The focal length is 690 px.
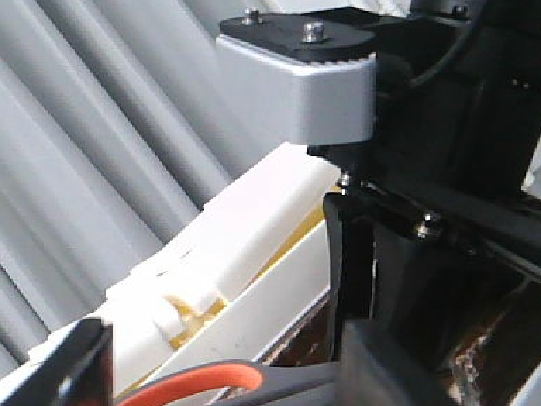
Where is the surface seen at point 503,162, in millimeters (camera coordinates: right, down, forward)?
(73, -13, 225)

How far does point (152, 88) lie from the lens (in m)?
0.952

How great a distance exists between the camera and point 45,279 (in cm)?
79.4

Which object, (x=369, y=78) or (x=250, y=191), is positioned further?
(x=250, y=191)

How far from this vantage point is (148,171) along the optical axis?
902 millimetres

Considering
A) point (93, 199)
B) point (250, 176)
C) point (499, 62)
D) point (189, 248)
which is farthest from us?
point (93, 199)

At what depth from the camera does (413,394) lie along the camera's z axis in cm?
9.1

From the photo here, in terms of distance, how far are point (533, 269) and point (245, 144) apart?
839mm

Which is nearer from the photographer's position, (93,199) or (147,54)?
(93,199)

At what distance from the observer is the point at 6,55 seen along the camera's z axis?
0.878 m

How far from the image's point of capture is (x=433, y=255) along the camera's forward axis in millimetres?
226

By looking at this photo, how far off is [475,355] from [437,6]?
0.114 m

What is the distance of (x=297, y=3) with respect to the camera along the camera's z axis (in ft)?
3.697

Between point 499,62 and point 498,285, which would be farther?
point 498,285

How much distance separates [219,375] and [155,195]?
0.685 m

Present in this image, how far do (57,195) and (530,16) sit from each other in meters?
0.714

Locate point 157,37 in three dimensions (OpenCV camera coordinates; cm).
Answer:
(-16.7, -24.5, 100.7)

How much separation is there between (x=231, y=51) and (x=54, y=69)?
0.740 metres

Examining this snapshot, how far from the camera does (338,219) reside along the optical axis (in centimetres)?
25.7

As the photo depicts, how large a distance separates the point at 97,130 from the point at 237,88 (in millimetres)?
719

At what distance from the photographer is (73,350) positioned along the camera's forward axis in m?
0.095

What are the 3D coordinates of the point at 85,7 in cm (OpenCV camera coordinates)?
(-25.4, -26.8, 93.1)

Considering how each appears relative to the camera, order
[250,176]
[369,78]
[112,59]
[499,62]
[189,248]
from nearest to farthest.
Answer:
[369,78] → [499,62] → [189,248] → [250,176] → [112,59]
